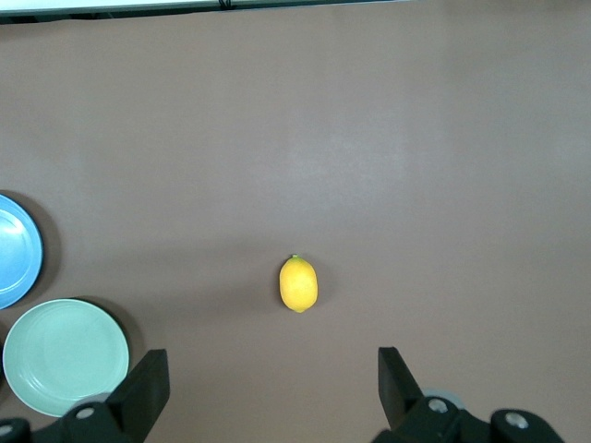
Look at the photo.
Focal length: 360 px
required jaw opening for the lemon located at x=298, y=283: 2.3 inches.
longest extent of the lemon located at x=298, y=283: 3.4 inches.
